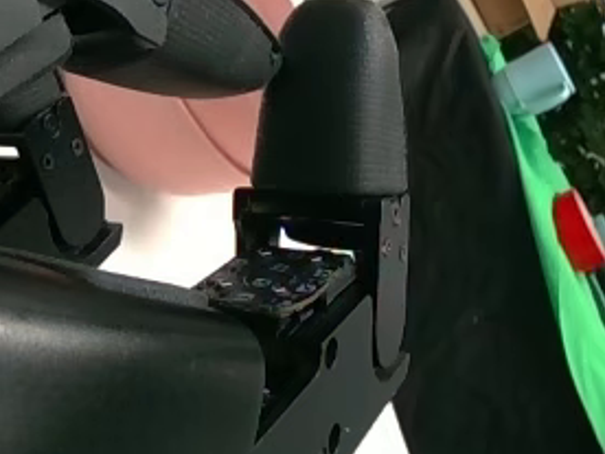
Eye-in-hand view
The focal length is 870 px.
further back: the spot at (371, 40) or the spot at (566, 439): the spot at (566, 439)
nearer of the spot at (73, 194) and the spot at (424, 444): the spot at (73, 194)
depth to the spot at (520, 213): 40 inches
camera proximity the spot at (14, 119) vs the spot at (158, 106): the spot at (14, 119)
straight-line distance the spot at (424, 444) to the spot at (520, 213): 11 inches
